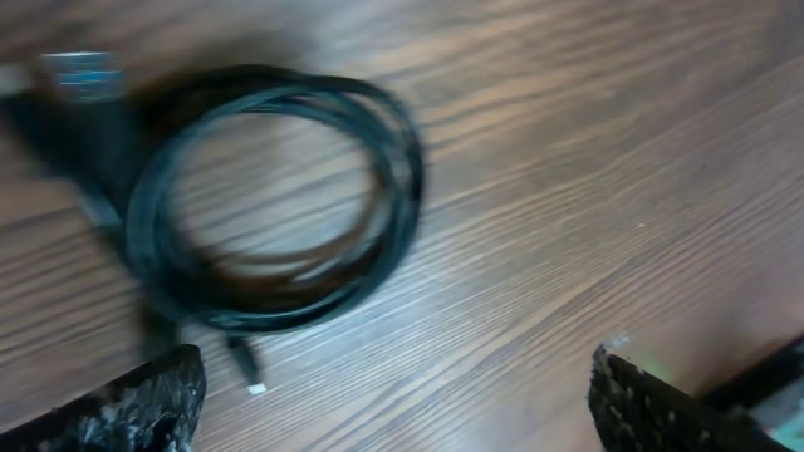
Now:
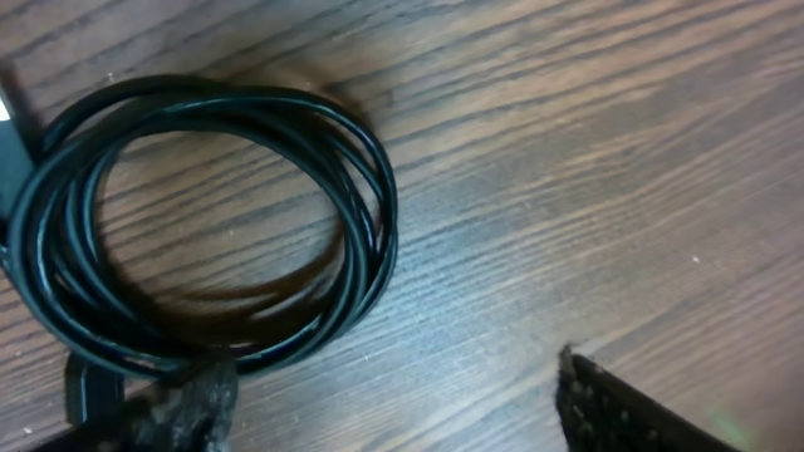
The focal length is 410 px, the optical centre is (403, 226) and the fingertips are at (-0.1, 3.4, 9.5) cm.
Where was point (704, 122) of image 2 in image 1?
[650, 117]
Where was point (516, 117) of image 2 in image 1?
[517, 108]
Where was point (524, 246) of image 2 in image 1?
[517, 215]
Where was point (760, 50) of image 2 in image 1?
[687, 63]
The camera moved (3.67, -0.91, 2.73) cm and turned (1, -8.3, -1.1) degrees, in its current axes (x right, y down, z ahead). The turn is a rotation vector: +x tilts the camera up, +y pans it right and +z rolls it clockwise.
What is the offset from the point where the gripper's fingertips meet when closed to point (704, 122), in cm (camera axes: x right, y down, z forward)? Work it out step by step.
Match in image 1: (650, 117)
Lens distortion: small
Without the rotation = (650, 117) rotated by (-1, 8.3, 1.1) degrees = (740, 119)
Parallax in x = 740 - 704 = 36 px
Pixels from centre = 740 - 403 = 337 px
Depth = (focal length * move right - pixels from centre * move ahead) / parallax = (410 * 3.67 - 337 * 2.73) / 36 = (1504.7 - 920.01) / 36 = 584.69 / 36 = 16.2 cm
Right of the camera ≈ 12.1 cm
Down from the camera ≈ -4.2 cm
Offset = (right, down, depth) - fingertips = (12.1, -4.2, 16.2) - (-0.1, 3.4, 9.5) = (12.2, -7.6, 6.7) cm
Is that point where the fingertips would close? no
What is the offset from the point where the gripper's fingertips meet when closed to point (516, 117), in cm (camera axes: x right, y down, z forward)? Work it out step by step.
Match in image 1: (517, 108)
Lens distortion: small
Without the rotation = (517, 108) rotated by (-1, 8.3, 1.1) degrees = (586, 113)
Parallax in x = 586 - 516 = 70 px
Pixels from centre = 586 - 403 = 183 px
Depth = (focal length * move right - pixels from centre * move ahead) / parallax = (410 * 3.67 - 183 * 2.73) / 70 = (1504.7 - 499.59) / 70 = 1005.11 / 70 = 14.4 cm
Right of the camera = (x - centre x) * depth / focal length = (516 - 403) * 14.4 / 410 = 4.0 cm
Down from the camera = (y - centre y) * depth / focal length = (117 - 226) * 14.4 / 410 = -3.8 cm
Offset = (right, down, depth) - fingertips = (4.0, -3.8, 14.4) - (-0.1, 3.4, 9.5) = (4.1, -7.2, 4.9) cm
Is that point where the fingertips would close? no
